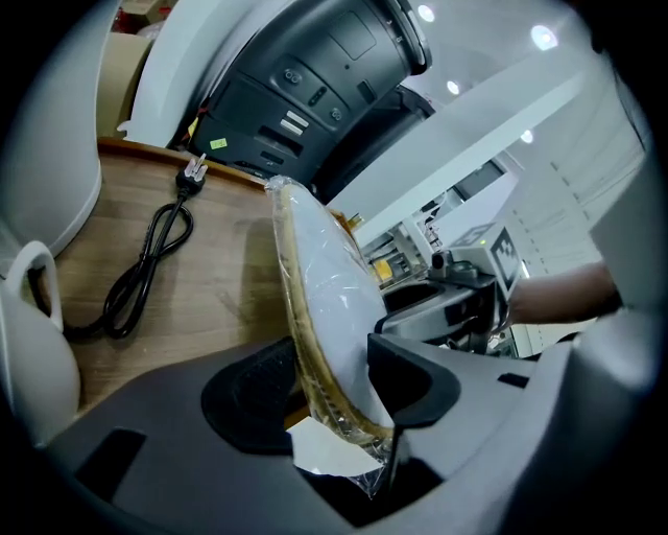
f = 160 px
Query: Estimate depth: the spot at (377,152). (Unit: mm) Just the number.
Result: 816
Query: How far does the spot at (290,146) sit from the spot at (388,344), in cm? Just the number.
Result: 75.9
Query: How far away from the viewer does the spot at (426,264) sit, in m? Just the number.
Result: 0.696
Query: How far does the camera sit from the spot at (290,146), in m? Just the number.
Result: 0.568
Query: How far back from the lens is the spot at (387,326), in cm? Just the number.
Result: 10.9
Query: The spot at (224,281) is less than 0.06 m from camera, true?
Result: No
